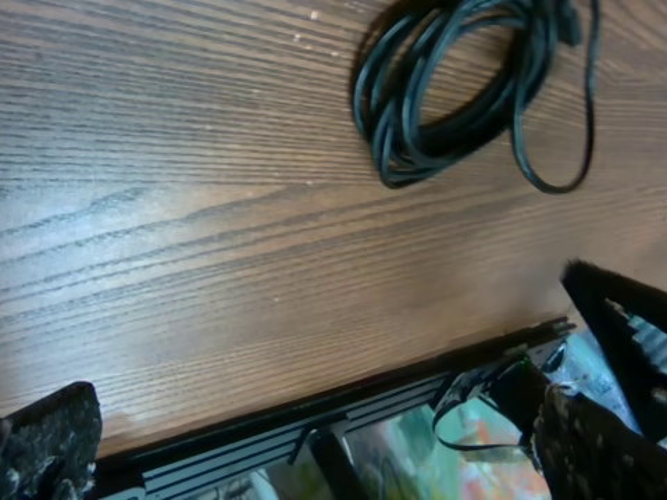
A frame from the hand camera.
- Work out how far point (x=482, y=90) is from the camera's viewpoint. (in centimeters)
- 25.8 centimeters
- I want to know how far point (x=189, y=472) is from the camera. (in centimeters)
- 32.5 centimeters
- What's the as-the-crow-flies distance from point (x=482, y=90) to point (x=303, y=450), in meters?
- 0.314 meters
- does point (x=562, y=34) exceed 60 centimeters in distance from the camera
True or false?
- false
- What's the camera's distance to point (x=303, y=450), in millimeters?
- 388 millimeters
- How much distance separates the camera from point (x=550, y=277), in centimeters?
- 49.6 centimeters
